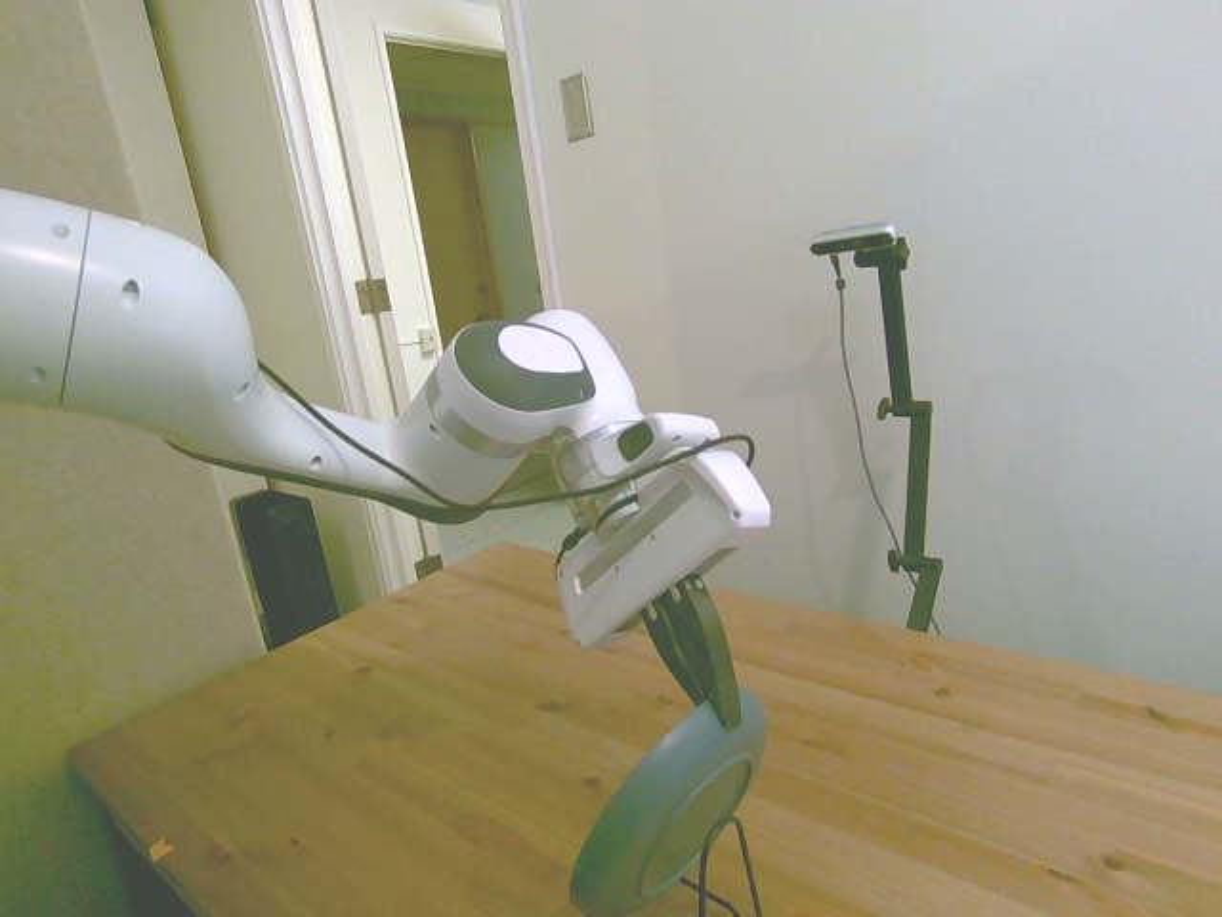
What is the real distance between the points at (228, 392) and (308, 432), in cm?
9.8
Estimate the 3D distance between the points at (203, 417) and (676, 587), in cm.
31.7
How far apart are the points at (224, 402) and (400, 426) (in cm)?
15.8
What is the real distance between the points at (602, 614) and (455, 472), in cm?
15.4
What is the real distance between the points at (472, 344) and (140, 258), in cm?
19.8
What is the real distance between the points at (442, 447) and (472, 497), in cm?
5.5
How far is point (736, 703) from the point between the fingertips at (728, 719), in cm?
1.2
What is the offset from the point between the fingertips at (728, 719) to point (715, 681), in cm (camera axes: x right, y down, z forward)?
-1.0, -2.7, -0.4
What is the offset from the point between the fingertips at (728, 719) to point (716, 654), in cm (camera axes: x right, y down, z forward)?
-0.7, -4.2, 0.7
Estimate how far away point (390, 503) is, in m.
0.579
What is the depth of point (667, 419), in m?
0.514
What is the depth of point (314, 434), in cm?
52.9
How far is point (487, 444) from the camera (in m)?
0.532
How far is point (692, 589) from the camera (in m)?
0.516
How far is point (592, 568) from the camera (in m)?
0.582
